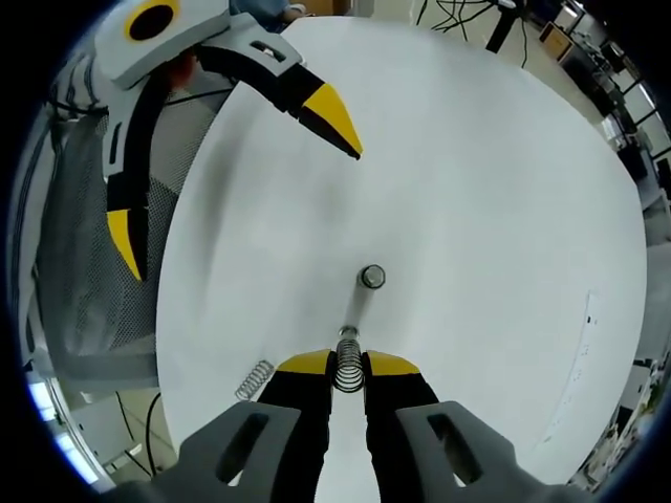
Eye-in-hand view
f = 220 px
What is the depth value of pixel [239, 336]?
Roughly 180 mm.
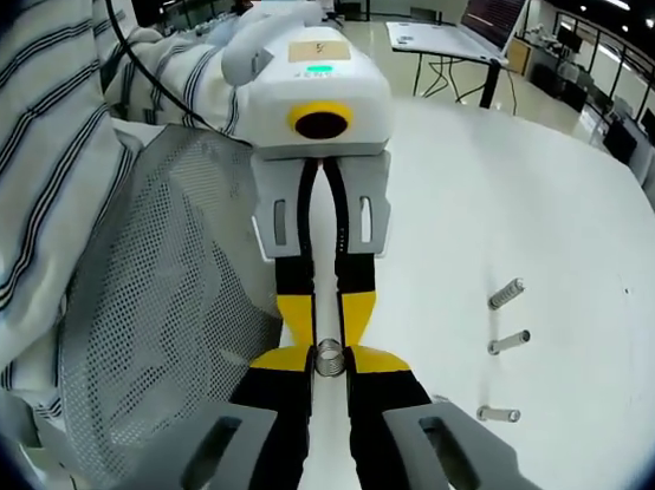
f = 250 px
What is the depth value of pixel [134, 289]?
Roughly 153 mm.
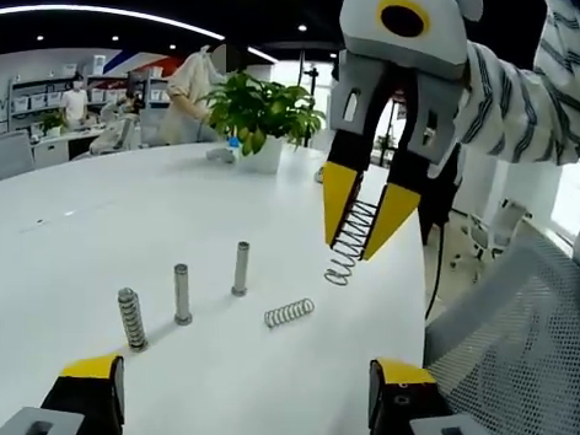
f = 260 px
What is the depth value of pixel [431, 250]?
Roughly 2672 mm.
